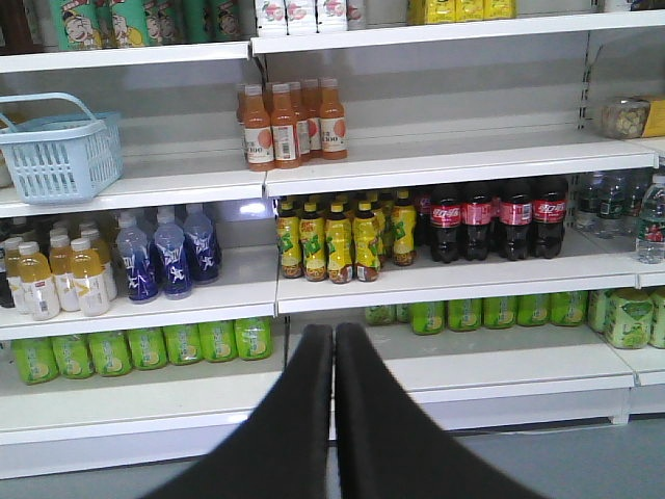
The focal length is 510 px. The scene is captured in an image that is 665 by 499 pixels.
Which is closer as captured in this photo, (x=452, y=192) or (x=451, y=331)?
(x=452, y=192)

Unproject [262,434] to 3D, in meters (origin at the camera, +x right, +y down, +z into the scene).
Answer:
(-0.009, 0.028, 0.073)

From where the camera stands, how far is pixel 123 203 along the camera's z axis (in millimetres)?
1128

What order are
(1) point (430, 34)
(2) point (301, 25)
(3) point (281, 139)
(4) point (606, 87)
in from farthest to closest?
1. (4) point (606, 87)
2. (3) point (281, 139)
3. (2) point (301, 25)
4. (1) point (430, 34)

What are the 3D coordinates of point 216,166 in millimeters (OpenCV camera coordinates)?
(-287, -176, 1313)

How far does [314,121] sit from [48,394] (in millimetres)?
998

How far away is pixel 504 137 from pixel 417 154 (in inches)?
11.31

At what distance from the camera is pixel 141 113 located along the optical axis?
4.616ft

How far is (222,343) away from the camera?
1.435 metres

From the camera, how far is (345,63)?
1391 millimetres

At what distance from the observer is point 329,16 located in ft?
3.604

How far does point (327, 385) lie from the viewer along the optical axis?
3.54 inches

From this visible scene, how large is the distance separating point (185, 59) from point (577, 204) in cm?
118.9

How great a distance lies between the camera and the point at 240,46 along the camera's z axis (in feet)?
3.370

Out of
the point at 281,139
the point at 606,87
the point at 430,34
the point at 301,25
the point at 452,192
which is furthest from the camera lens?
the point at 606,87

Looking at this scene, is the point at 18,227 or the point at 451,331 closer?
the point at 18,227

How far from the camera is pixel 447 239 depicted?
1355 millimetres

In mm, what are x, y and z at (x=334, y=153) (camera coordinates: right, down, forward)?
(12, -210, 1306)

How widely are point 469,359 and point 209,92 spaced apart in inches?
39.70

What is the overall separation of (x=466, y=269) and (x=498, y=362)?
10.57 inches

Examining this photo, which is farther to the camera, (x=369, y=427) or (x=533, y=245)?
(x=533, y=245)

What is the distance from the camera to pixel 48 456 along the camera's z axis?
4.276ft

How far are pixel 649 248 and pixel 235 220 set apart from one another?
1115 millimetres
